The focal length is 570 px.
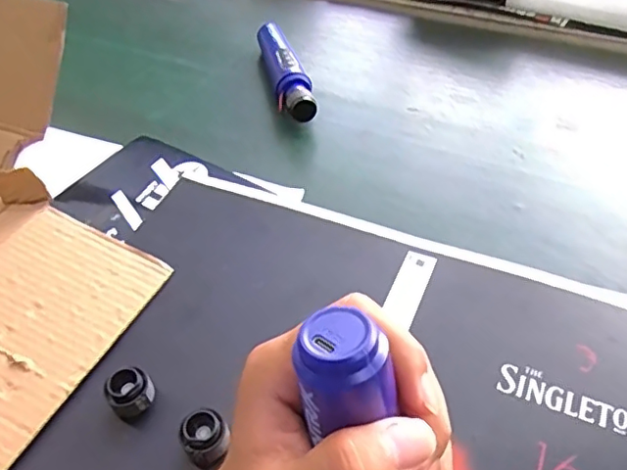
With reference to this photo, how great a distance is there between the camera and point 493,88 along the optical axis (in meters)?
0.64

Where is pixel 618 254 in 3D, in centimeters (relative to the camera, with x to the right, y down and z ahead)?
(24.9, 1.6, 46.7)

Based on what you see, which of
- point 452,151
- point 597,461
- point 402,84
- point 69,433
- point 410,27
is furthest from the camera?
point 410,27

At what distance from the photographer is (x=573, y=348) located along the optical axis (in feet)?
1.30

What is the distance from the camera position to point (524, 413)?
36.7cm

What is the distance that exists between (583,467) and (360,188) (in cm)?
28.8

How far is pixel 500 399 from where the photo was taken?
376mm

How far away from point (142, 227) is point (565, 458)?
36.8cm

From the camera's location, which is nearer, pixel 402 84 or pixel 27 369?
pixel 27 369

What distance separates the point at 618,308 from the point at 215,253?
12.06 inches

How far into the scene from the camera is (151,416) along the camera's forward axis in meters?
0.39

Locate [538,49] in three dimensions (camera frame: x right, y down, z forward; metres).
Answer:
(0.269, -0.222, 0.686)

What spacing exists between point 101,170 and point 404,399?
1.470 feet

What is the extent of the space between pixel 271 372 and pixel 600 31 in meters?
0.67

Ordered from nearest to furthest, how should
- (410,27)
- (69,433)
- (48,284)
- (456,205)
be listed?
(69,433), (48,284), (456,205), (410,27)

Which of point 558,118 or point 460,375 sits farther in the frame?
point 558,118

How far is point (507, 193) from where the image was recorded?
514 millimetres

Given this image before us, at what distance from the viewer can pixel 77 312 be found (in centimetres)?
42.8

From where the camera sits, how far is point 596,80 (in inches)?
25.06

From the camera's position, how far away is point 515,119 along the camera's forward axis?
0.59 meters

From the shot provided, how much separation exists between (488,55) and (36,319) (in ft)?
1.87

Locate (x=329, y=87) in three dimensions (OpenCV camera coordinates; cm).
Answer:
(1.8, -16.7, 64.9)

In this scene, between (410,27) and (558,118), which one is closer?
(558,118)
